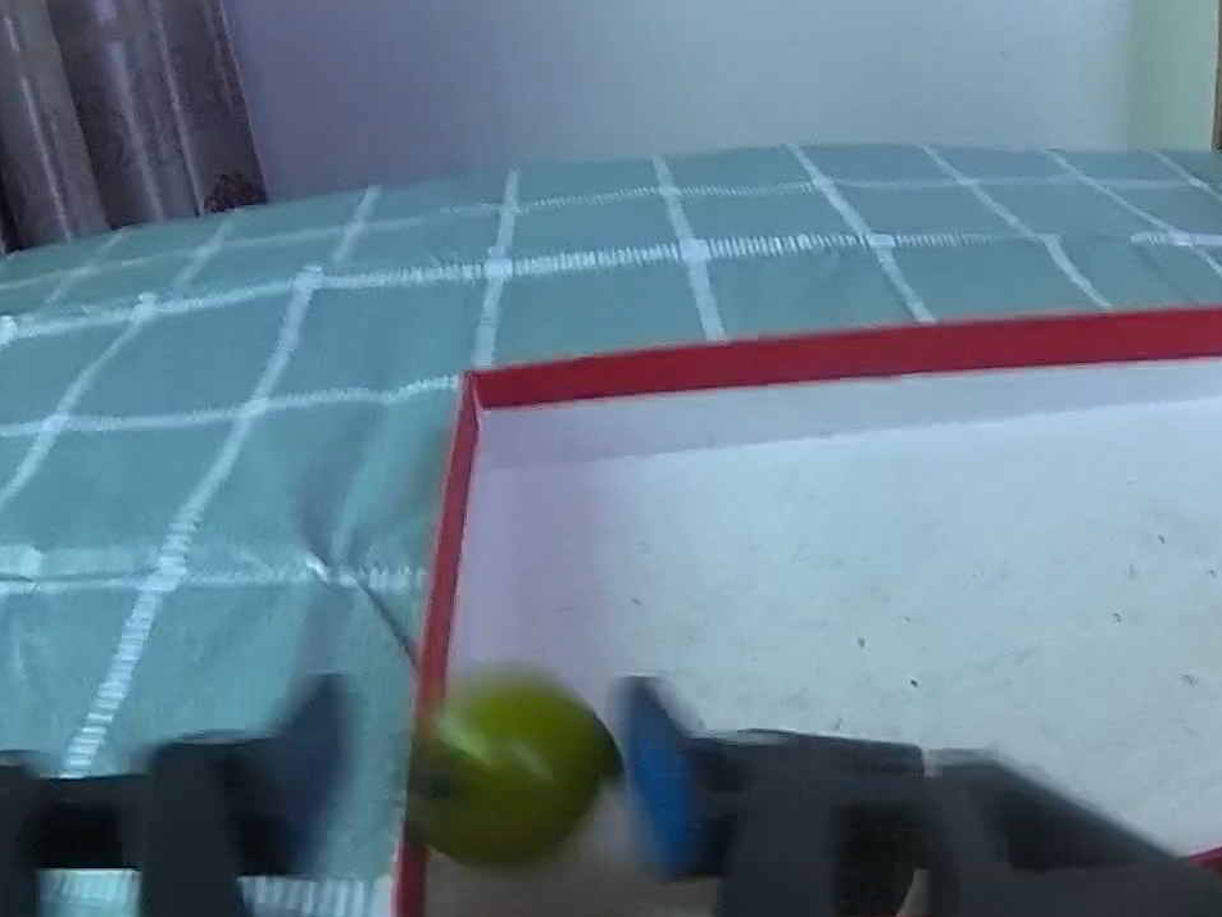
<question>how far away is the green fruit at pixel (514, 759) from the camera in this shot
(Unit: cm) Just the number.</question>
<answer>13.7</answer>
<question>Hey, how wide's the green fruit at pixel (514, 759), in cm? Just the number.</question>
<answer>2.8</answer>
